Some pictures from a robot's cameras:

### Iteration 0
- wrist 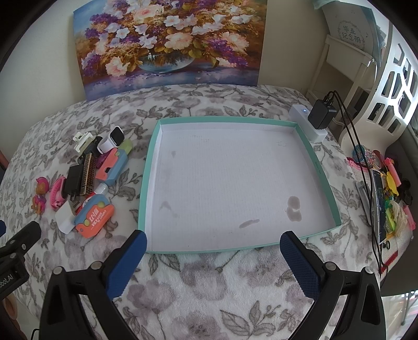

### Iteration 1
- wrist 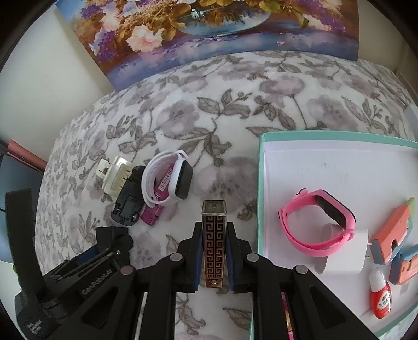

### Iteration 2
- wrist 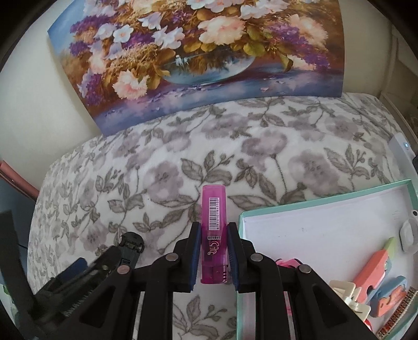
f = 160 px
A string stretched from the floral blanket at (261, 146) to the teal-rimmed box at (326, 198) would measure 11.7 cm.
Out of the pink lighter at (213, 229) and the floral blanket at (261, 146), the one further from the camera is the floral blanket.
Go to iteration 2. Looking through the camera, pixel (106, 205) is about 24.0 cm away.
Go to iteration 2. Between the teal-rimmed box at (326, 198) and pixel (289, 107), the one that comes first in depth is the teal-rimmed box at (326, 198).
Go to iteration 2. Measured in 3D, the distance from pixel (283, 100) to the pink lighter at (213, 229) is 27.2 cm.
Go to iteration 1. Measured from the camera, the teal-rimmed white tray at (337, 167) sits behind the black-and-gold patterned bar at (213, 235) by 2.7 cm.
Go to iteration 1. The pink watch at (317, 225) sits 12.2 cm from the camera.
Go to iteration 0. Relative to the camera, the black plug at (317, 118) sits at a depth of 28.6 cm.
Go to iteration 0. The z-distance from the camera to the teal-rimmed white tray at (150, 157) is 23.8 cm.
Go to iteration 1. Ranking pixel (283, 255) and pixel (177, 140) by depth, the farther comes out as pixel (177, 140).
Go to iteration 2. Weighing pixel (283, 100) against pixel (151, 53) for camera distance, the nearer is pixel (151, 53).
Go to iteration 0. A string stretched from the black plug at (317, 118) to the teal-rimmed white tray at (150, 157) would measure 35.9 cm.
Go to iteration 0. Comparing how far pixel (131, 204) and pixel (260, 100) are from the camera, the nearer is pixel (131, 204).
